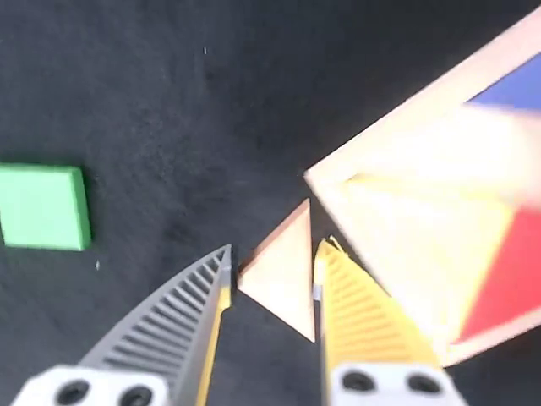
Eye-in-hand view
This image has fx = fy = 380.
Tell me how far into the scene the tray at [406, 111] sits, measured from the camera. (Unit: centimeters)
14.5cm
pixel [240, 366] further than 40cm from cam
no
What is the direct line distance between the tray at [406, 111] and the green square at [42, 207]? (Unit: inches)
5.8in
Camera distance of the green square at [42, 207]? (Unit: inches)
6.2in
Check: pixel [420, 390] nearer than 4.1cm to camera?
no
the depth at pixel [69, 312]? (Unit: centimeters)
18.7cm
